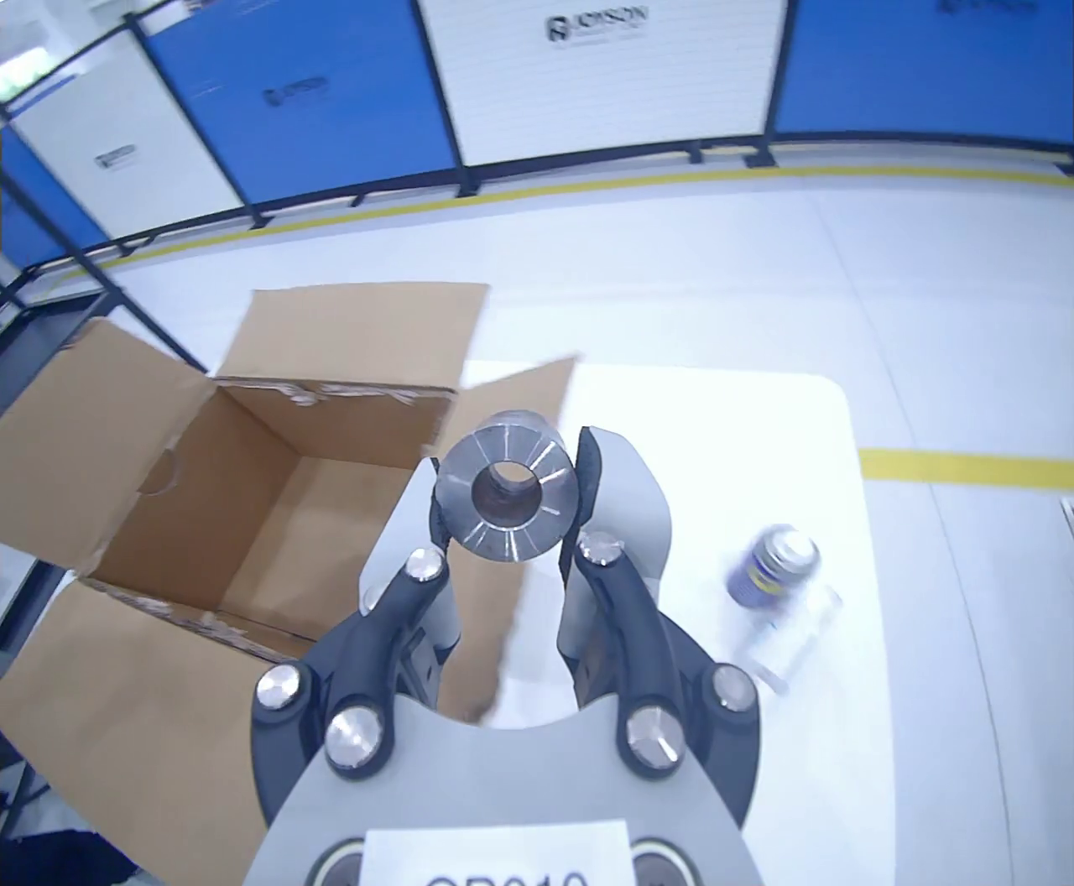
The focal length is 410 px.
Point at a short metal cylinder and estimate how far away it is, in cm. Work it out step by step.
Position in the image: (513, 450)
Opposite edges: (478, 427), (537, 555)
Size in the image = sqrt((537 - 478)^2 + (555 - 427)^2) = 141 px
Physical size: about 3.9 cm
Depth = focal length * physical size / size in the image = 410 * 3.9 / 141 = 11.3 cm
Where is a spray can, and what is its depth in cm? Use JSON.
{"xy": [781, 561], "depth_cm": 27.3}
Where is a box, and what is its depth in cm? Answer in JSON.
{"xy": [218, 518], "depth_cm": 45.1}
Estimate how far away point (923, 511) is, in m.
0.92
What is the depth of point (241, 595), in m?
0.45
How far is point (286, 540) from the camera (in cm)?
47.8
